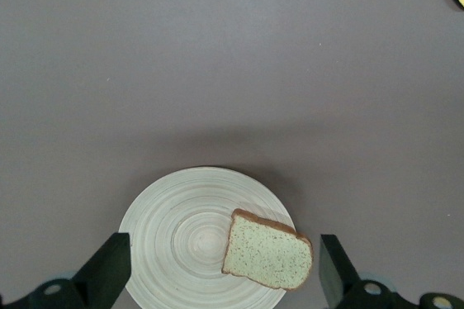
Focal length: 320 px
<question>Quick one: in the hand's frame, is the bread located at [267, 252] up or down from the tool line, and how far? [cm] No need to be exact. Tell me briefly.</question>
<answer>Move 19 centimeters down.</answer>
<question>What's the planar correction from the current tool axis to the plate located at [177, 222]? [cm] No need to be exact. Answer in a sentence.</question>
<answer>It's 11 centimeters left and 15 centimeters down in the gripper's frame.</answer>
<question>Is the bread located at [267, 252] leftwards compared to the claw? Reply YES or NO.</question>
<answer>NO.</answer>
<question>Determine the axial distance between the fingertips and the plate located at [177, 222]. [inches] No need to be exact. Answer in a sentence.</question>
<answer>Depth-wise, along the approach, the plate located at [177, 222] lies in front of the fingers by 14 inches.</answer>
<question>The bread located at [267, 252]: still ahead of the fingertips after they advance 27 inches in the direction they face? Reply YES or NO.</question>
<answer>NO.</answer>
